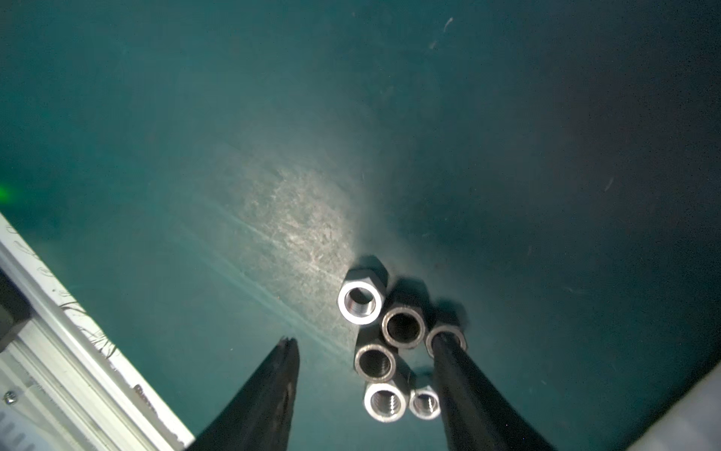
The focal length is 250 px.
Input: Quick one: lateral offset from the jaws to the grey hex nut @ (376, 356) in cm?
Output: 0.9 right
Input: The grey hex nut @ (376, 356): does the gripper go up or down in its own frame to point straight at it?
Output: down
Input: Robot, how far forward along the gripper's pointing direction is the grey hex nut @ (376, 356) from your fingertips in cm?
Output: 3.2
